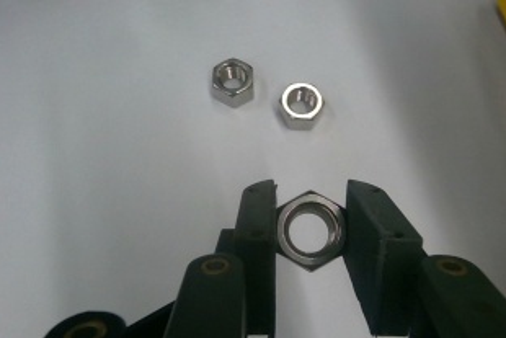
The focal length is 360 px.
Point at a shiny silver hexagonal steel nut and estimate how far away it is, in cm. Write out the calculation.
Pixel: (232, 74)
Opposite edges: (233, 59), (233, 106)
Size in the image = 106 - 59 = 47 px
Real size ≈ 2.4 cm
Distance = focal length × real size / size in the image = 360 × 2.4 / 47 = 18.4 cm
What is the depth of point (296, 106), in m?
0.186
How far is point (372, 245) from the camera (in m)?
0.078
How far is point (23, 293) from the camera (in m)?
0.158
